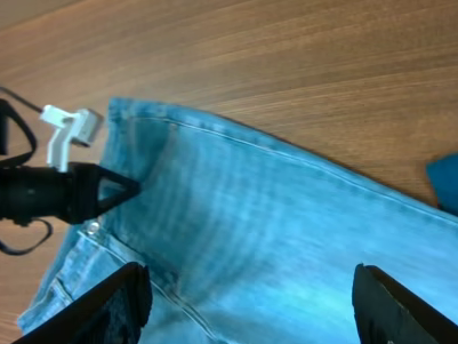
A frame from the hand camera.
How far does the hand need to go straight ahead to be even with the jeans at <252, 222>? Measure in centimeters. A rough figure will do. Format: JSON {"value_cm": 28}
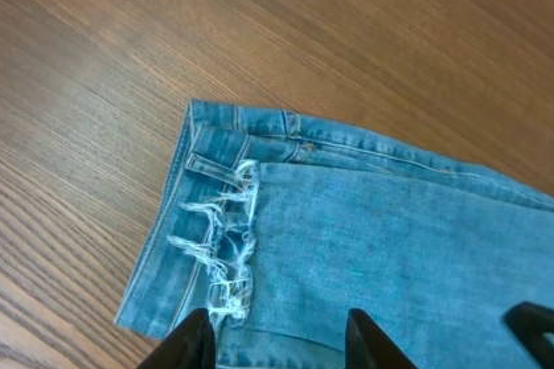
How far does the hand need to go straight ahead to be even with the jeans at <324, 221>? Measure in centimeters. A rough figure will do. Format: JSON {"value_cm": 22}
